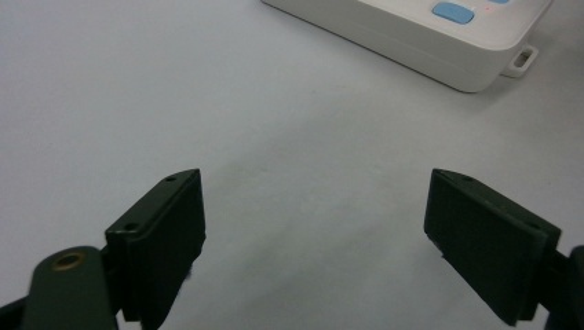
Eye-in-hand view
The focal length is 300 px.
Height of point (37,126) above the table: 0.0cm
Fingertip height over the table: 2.0cm
